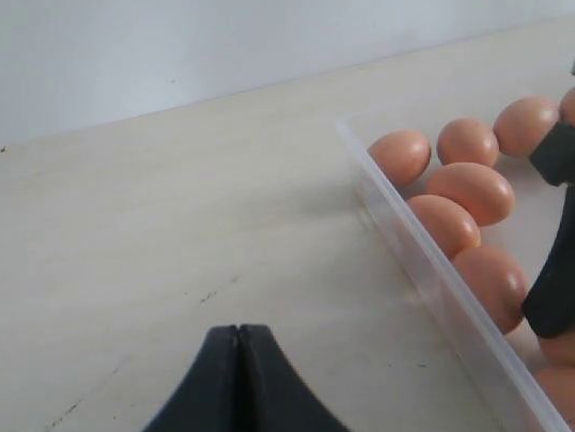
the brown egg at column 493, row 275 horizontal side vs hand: right
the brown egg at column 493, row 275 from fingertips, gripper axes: 13.8 cm right, then 5.3 cm down, then 15.4 cm forward
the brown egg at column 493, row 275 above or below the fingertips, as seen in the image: above
